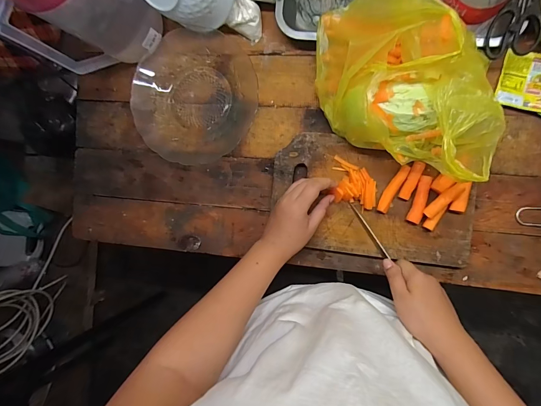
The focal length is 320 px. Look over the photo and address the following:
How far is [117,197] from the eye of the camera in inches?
23.26

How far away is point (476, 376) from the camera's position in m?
0.322

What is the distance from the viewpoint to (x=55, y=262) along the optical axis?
1.161 metres

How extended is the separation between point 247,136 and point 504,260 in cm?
43.8

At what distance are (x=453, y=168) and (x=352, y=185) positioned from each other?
0.141 meters

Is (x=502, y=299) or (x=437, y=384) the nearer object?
(x=437, y=384)

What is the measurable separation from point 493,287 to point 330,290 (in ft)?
0.840

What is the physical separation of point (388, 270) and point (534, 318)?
3.537ft

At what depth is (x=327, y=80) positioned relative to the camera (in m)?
0.471

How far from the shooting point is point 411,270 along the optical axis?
41.8 centimetres

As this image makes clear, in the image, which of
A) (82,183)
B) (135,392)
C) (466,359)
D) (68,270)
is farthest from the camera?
(68,270)

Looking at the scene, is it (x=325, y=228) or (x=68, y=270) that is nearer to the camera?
(x=325, y=228)

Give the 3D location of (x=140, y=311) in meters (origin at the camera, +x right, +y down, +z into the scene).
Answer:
(-0.516, 0.435, 1.312)

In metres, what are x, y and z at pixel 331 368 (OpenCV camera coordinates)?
(0.047, 0.126, 0.243)

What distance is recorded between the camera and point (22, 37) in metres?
0.421

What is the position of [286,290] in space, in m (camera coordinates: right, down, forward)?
(0.025, 0.132, 0.486)

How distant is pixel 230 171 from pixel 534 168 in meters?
0.463

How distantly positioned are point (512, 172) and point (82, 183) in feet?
2.349

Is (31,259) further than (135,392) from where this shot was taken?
Yes

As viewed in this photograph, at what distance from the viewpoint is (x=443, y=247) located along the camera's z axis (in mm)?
461

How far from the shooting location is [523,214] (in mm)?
448

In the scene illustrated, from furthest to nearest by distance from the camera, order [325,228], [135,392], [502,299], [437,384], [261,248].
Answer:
[502,299] > [325,228] > [261,248] > [135,392] > [437,384]

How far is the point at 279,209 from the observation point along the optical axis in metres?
0.448
